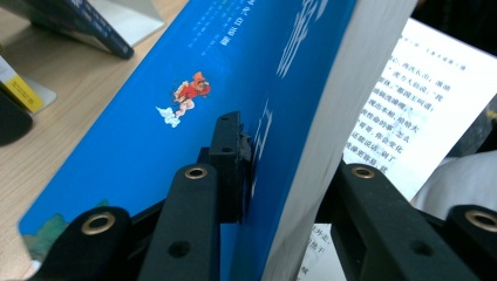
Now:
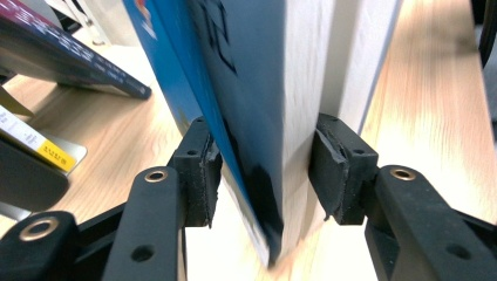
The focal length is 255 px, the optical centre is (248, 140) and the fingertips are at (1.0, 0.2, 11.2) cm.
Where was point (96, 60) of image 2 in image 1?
[84, 7]
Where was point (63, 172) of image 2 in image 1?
[29, 112]
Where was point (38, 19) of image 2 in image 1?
out of view
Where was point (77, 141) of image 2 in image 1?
[48, 84]
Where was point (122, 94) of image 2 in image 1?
[103, 48]
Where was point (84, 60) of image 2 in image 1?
[73, 4]
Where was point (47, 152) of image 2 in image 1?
[15, 88]
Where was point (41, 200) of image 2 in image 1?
[2, 135]
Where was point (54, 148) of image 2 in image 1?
[23, 85]
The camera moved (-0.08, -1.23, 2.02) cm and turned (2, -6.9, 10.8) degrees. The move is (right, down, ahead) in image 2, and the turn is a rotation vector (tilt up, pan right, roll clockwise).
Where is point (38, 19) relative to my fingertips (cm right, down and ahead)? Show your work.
In image 1: out of view, so can't triangulate
Depth ≈ 18.7 cm
Right of the camera ≈ -15.6 cm
Down from the camera ≈ -9.0 cm
From the fingertips = (right, down, depth) − fingertips = (-15.6, -9.0, 18.7) − (1.0, 0.2, 11.2) = (-16.6, -9.2, 7.5) cm
Between the fingers? no
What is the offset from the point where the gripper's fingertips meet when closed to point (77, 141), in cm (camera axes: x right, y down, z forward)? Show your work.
In image 1: (48, 84)
Lens distortion: small, but there's too little parallax to triangulate reliably
Depth ≈ 27.9 cm
Right of the camera = (x − centre x) × depth ÷ focal length = (77 − 248) × 27.9 ÷ 255 = -18.7 cm
Down from the camera = (y − centre y) × depth ÷ focal length = (141 − 140) × 27.9 ÷ 255 = 0.1 cm
From the fingertips = (right, down, depth) − fingertips = (-18.7, 0.1, 27.9) − (1.0, 0.2, 11.2) = (-19.7, -0.1, 16.7) cm
Between the fingers? no
